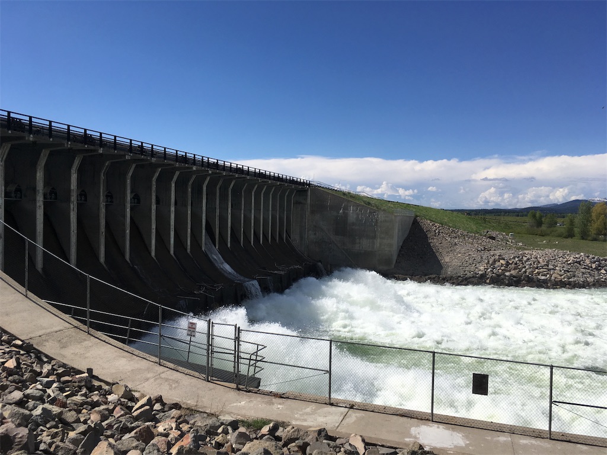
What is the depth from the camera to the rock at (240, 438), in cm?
691.4
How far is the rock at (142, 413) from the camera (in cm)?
739.5
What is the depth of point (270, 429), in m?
7.402
